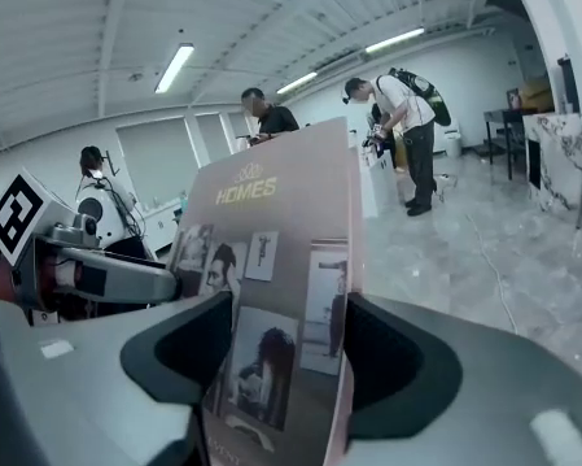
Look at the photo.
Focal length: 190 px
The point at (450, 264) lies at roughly 113 centimetres from the camera.
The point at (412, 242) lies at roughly 151 centimetres from the camera.
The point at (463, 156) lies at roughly 313 centimetres from the camera.
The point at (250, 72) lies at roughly 311 centimetres from the camera.
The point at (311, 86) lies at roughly 409 centimetres from the camera.
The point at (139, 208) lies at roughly 314 centimetres from the camera.
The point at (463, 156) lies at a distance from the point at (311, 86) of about 395 centimetres.
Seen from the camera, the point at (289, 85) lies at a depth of 383 centimetres.
